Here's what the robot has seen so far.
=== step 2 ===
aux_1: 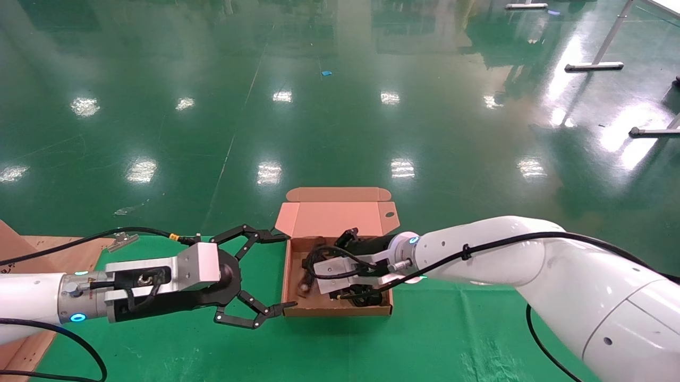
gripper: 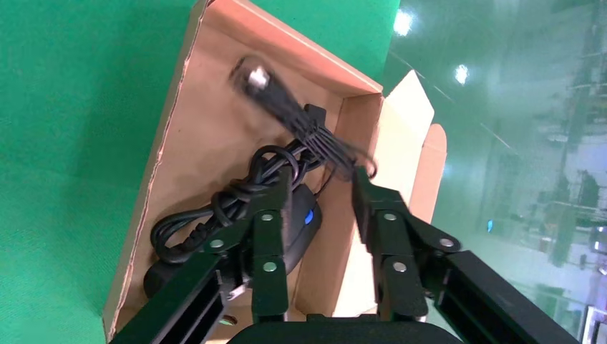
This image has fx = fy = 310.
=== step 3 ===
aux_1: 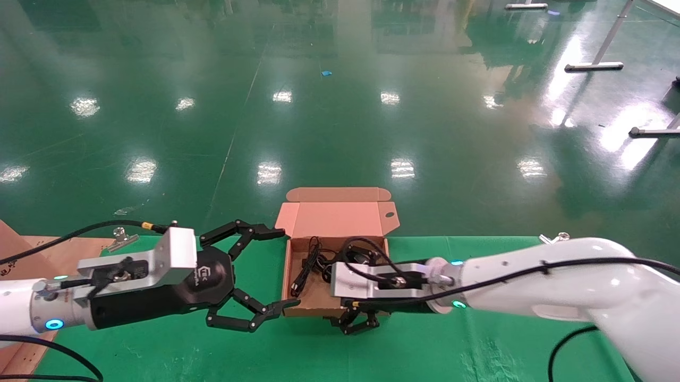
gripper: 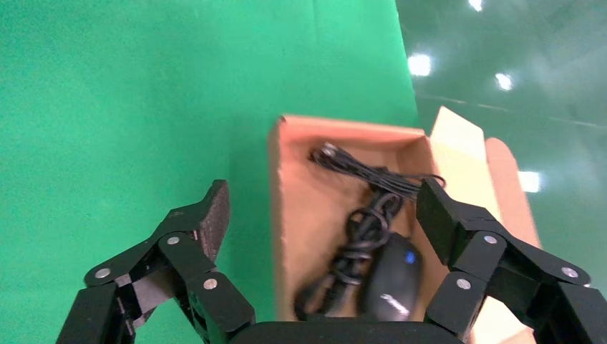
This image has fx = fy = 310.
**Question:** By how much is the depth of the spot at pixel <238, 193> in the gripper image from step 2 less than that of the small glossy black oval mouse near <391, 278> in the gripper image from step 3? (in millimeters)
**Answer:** 72 mm

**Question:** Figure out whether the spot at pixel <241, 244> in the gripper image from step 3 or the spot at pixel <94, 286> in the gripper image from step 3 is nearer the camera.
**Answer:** the spot at pixel <94, 286> in the gripper image from step 3

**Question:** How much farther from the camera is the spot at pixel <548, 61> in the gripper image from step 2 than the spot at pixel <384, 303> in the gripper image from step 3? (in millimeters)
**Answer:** 1854 mm

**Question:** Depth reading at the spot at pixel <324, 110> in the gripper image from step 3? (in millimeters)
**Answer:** about 377 mm

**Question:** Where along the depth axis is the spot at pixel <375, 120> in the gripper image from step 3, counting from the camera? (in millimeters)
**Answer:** about 404 mm

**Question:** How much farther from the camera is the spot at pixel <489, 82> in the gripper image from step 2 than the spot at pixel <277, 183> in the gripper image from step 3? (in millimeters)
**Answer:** 1433 mm

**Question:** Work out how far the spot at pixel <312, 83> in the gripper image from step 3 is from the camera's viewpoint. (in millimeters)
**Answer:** about 382 mm

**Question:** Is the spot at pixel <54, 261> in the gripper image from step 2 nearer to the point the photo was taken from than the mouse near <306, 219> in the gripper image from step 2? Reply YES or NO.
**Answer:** YES

